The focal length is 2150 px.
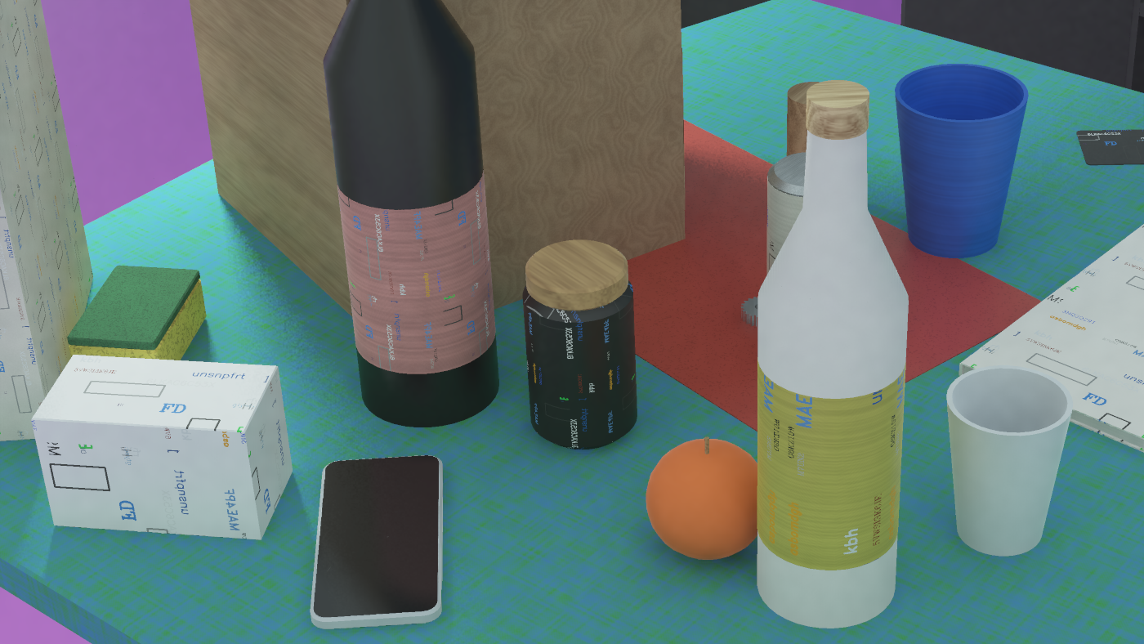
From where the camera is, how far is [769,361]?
3.584ft

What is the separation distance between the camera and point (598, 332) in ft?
4.132

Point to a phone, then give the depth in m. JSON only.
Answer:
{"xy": [379, 543], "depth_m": 1.227}

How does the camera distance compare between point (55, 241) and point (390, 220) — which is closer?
point (390, 220)

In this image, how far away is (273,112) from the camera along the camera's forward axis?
57.10 inches

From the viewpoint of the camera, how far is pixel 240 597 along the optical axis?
1.205 meters

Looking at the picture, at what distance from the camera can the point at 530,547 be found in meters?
1.231

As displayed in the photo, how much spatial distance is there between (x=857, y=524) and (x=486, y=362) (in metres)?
0.305

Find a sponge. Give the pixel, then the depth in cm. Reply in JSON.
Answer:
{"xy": [141, 315], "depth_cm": 139.2}

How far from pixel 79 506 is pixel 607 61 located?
444mm

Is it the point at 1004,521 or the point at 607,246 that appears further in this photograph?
the point at 607,246

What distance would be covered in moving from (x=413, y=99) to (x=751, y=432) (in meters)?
0.295

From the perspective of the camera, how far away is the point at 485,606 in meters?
1.188

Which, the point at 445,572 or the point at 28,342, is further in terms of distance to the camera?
the point at 28,342

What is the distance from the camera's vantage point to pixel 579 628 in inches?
46.03

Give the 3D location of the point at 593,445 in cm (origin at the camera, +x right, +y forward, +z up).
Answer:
(1.3, 130.1, -7.5)

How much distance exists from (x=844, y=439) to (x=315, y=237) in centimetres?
49.4

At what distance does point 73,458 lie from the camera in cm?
123.7

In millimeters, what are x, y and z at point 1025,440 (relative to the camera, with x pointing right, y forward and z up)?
(243, 1151, -63)
